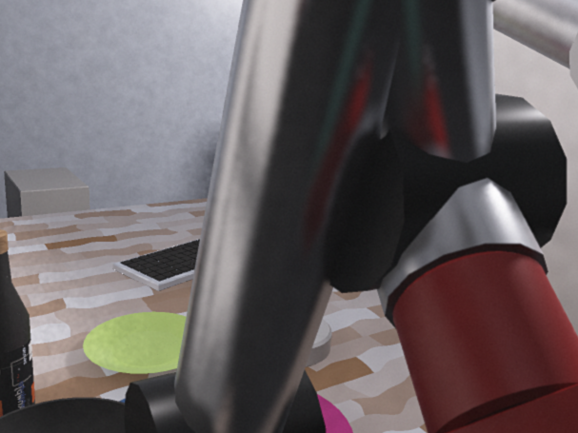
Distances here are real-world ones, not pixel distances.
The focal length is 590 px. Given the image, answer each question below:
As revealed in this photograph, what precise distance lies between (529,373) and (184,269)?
916mm

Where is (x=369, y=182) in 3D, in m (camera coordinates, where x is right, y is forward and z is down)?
(0.037, 0.267, -0.016)

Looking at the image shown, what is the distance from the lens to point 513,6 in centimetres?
55.5

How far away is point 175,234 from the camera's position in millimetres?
1310

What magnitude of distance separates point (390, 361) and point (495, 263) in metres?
0.644

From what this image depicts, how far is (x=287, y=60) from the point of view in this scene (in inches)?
8.93

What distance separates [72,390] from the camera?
0.738 meters

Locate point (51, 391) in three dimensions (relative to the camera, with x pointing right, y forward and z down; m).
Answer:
(-0.292, 0.734, 0.216)

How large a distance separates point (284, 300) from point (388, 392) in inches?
21.21

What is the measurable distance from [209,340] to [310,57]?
0.546 feet

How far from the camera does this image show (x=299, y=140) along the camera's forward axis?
0.792 ft

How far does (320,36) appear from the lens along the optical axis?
8.57 inches

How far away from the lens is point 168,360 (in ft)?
2.647

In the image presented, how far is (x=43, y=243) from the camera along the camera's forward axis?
1.208 metres

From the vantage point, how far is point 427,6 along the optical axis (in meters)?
0.216

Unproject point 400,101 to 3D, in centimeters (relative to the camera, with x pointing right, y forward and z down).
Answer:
(4.6, 24.2, -4.8)
